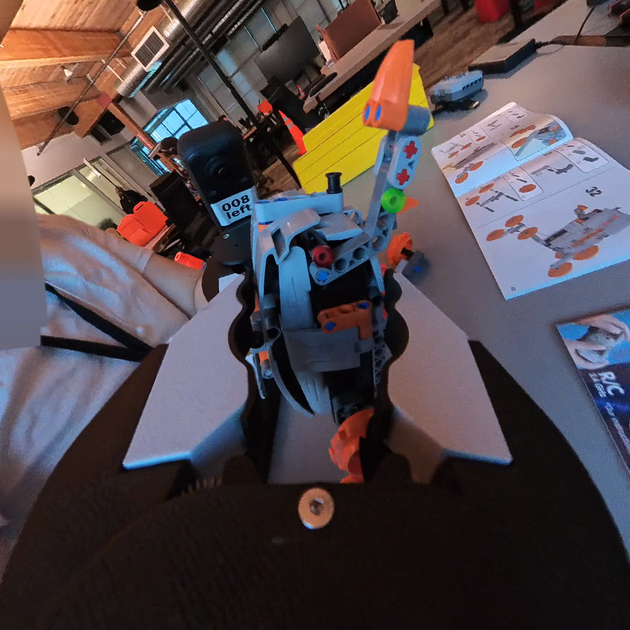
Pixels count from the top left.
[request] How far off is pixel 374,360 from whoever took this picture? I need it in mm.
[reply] around 151 millimetres
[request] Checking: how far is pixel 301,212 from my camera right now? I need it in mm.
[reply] around 118 millimetres
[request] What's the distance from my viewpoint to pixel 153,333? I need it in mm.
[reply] around 451 millimetres
